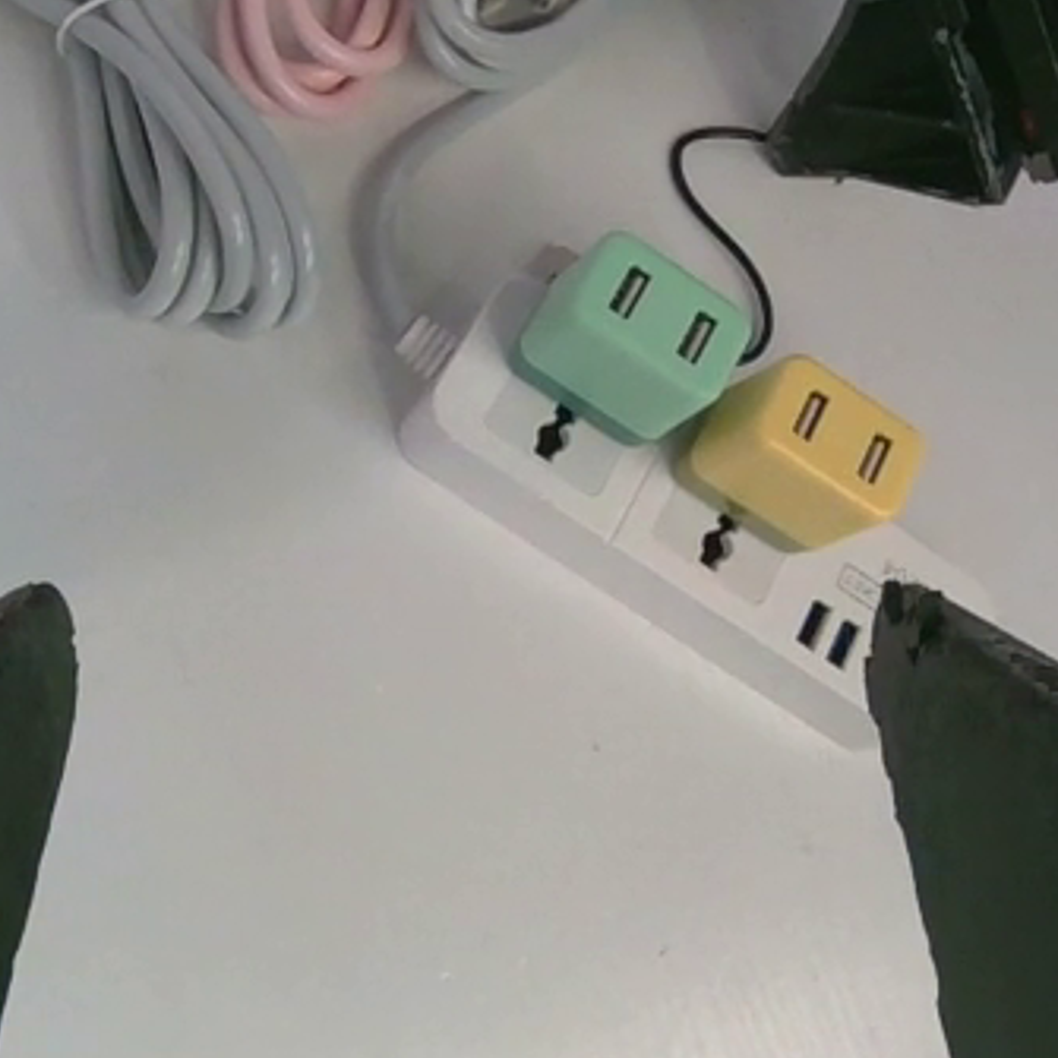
How much jaw opening does the yellow plug require, in m?
Answer: The real-world width of the yellow plug is close to 0.045 m.
What's the 3D distance the white power strip at column 573, row 491 to the yellow plug at column 806, row 453, in m?
Answer: Measured in 3D, the distance from the white power strip at column 573, row 491 to the yellow plug at column 806, row 453 is 0.059 m.
